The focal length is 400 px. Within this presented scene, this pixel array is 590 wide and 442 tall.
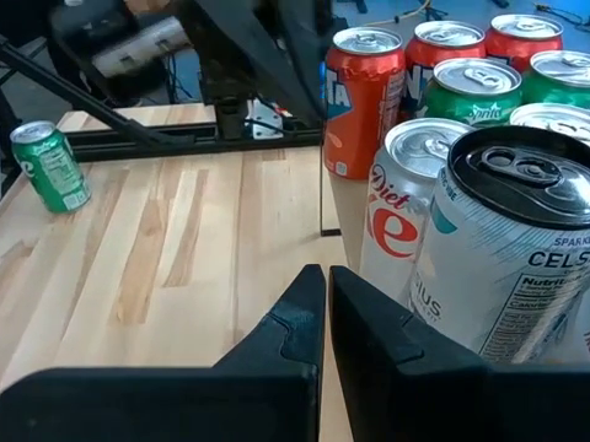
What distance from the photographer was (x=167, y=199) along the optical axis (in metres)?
0.598

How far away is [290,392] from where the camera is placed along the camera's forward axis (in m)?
0.036

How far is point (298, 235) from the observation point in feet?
1.753

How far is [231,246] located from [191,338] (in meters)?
0.137

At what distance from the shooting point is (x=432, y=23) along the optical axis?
0.330 m

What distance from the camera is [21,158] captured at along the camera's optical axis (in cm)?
51.1

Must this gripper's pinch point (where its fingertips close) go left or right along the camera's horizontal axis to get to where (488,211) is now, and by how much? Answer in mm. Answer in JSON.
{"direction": "right", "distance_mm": 47}

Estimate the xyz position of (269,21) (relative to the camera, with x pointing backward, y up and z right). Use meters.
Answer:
(-0.198, 0.100, -0.013)

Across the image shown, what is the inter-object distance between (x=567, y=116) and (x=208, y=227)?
1.425 feet

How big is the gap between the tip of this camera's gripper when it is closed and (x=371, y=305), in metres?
0.029

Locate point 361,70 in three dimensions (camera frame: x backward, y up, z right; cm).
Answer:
(-30.2, 11.5, 5.1)

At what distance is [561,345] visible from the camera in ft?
0.319

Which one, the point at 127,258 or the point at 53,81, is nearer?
the point at 127,258

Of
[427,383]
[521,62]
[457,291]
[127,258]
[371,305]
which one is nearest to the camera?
[427,383]

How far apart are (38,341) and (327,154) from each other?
37.0 cm

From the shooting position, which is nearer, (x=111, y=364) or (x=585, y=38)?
(x=111, y=364)

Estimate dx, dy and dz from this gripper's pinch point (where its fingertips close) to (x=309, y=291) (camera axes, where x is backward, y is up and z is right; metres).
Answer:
(0.023, 0.002, -0.007)

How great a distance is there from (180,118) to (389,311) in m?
0.763

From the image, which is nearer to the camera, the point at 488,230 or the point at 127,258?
the point at 488,230

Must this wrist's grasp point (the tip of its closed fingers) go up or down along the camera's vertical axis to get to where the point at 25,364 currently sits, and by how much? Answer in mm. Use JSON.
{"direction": "down", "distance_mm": 132}

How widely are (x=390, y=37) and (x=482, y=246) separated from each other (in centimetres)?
25.4

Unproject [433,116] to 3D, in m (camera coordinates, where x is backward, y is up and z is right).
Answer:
(-0.260, 0.069, 0.091)

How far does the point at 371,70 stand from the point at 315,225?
27.5cm

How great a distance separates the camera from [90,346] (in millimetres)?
423

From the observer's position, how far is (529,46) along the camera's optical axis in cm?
30.6

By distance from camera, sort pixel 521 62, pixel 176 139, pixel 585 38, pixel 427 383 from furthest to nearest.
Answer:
pixel 585 38 > pixel 176 139 > pixel 521 62 > pixel 427 383

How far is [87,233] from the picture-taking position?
0.551m
